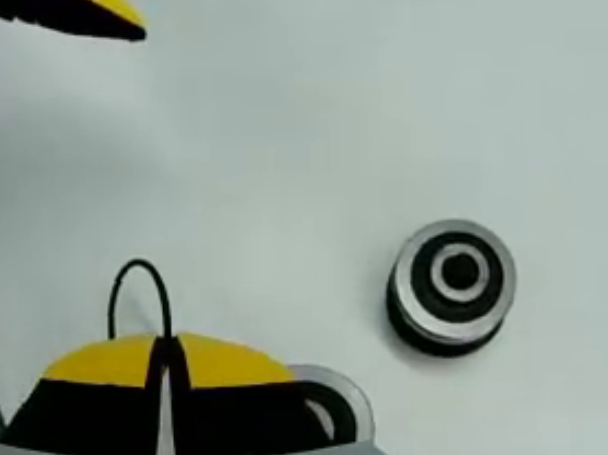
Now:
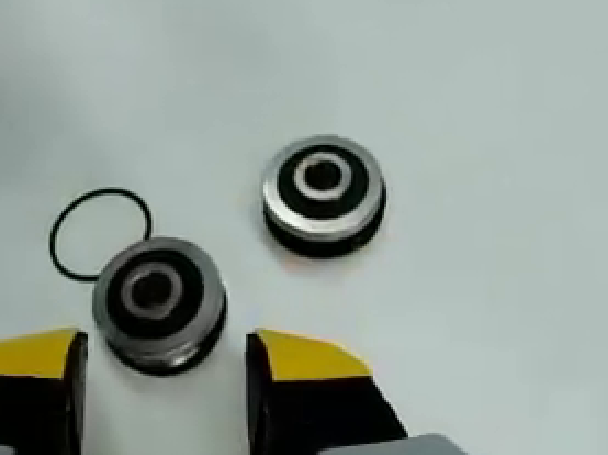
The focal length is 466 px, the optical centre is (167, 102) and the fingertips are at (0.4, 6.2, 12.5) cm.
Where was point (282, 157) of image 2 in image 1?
[411, 248]
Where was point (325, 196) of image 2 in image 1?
[464, 297]
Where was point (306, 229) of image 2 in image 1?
[442, 333]
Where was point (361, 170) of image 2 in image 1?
[495, 262]
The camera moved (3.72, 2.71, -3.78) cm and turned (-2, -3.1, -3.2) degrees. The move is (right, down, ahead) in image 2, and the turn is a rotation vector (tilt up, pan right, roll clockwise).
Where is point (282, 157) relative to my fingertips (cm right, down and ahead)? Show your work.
Same point in image 1: (411, 248)
Lens distortion: too large to triangulate
Depth ≈ 16.1 cm
Right of the camera = (x - centre x) · depth / focal length = (282 - 167) · 16.1 / 466 = 4.0 cm
Down from the camera = (y - centre y) · depth / focal length = (157 - 102) · 16.1 / 466 = 1.9 cm
Offset = (right, down, depth) - fingertips = (4.0, 1.9, 16.1) - (0.4, 6.2, 12.5) = (3.6, -4.3, 3.6) cm
Between the fingers? no
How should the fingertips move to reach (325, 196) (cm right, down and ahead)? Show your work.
Same point in image 1: (464, 297)
Lens distortion: too large to triangulate
Depth ≈ 14.0 cm
Right of the camera ≈ 5.0 cm
Down from the camera ≈ 3.0 cm
Offset = (right, down, depth) - fingertips = (5.0, 3.0, 14.0) - (0.4, 6.2, 12.5) = (4.6, -3.2, 1.5) cm
Between the fingers? no
